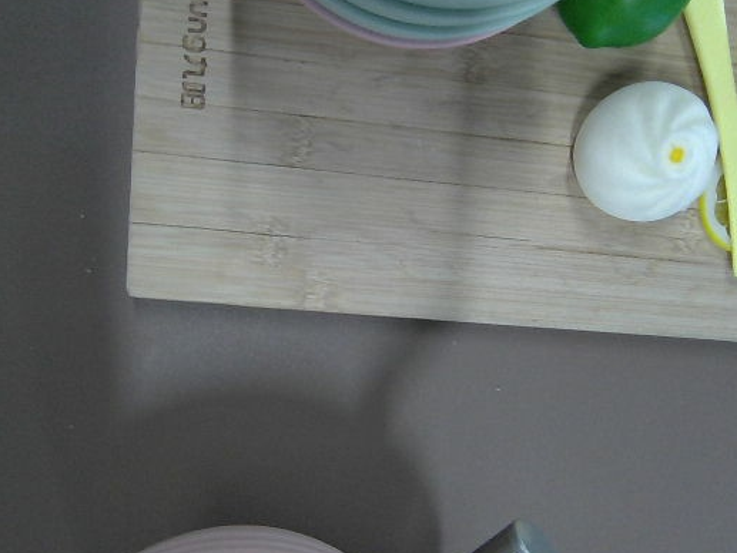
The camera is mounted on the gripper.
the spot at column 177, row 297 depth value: 29.1 centimetres
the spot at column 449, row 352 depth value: 33.1 centimetres
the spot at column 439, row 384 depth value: 33.4 centimetres
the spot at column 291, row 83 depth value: 28.0 centimetres
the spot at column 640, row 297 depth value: 32.4 centimetres
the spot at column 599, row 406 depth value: 34.9 centimetres
